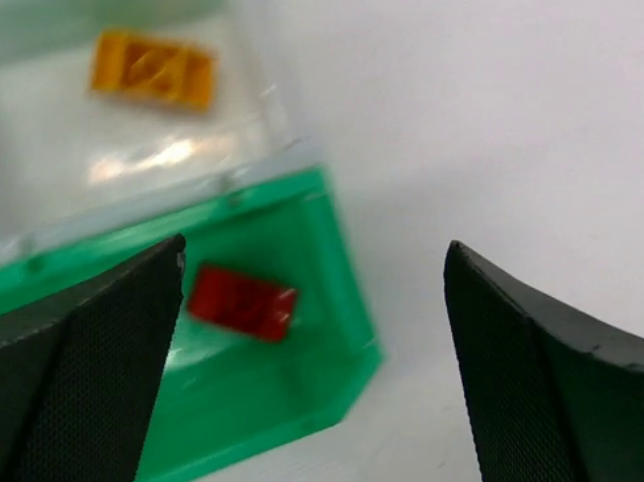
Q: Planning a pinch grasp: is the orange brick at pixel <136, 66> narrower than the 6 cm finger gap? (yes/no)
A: Yes
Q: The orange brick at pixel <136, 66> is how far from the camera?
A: Roughly 26.7 cm from the viewpoint.
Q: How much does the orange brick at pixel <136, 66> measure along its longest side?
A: I'd guess 6.1 cm.
